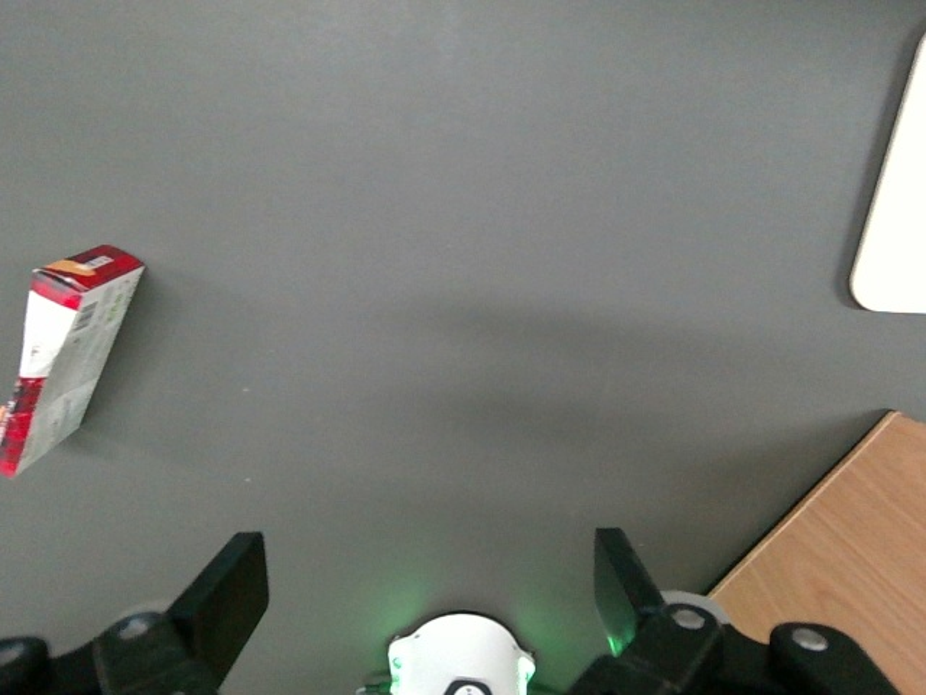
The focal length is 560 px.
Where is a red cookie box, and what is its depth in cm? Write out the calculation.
Pixel: (67, 355)
Opposite edges: (4, 476), (97, 248)
Size in pixels = sqrt((97 - 4)^2 + (476 - 248)^2) = 246 px
Actual size: about 22.6 cm
Depth = focal length * actual size / size in pixels = 560 * 22.6 / 246 = 51.4 cm
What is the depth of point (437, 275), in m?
0.554
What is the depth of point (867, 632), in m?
0.498
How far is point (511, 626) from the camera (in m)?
0.712
